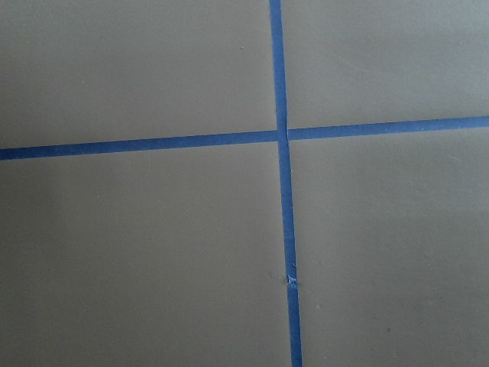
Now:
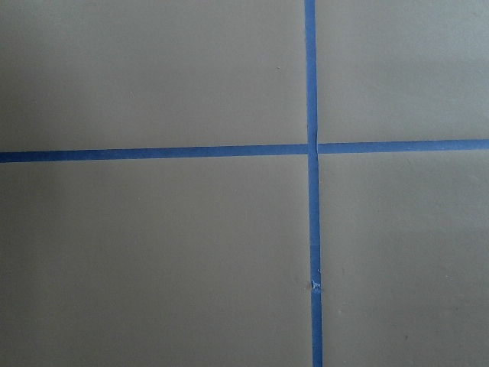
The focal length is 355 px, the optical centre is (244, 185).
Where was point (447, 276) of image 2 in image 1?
[430, 264]
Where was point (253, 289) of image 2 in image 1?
[225, 286]
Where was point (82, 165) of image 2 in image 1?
[36, 163]
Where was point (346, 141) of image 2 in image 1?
[318, 125]
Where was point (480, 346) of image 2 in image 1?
[466, 336]
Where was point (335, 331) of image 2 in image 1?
[313, 326]
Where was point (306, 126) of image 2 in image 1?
[275, 111]
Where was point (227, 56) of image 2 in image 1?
[186, 38]
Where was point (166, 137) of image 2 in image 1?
[124, 129]
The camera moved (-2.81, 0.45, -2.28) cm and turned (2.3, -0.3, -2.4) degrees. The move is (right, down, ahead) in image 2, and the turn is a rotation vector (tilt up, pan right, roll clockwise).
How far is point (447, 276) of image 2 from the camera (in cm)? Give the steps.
Same point in image 1: (430, 264)
Lens distortion: small
With the camera's turn undone = (430, 264) rotated by (-2.3, 0.3, 2.4) degrees = (430, 287)
Disparity in x = 430 − 447 = -17 px
Pixels from centre = 430 − 244 = 186 px
Depth = (focal length × move right − pixels from centre × move ahead) ÷ disparity = (355 × (-2.81) − 186 × (-2.28)) ÷ (-17) = (-997.55 − (-424.08)) ÷ (-17) = -573.47 ÷ (-17) = 33.7 cm
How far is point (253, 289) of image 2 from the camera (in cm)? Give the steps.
Same point in image 1: (225, 286)
Lens distortion: small
With the camera's turn undone = (225, 286) rotated by (-2.3, 0.3, 2.4) degrees = (222, 301)
Disparity in x = 222 − 253 = -31 px
Pixels from centre = 222 − 244 = -22 px
Depth = (focal length × move right − pixels from centre × move ahead) ÷ disparity = (355 × (-2.81) − (-22) × (-2.28)) ÷ (-31) = (-997.55 − 50.16) ÷ (-31) = -1047.71 ÷ (-31) = 33.8 cm
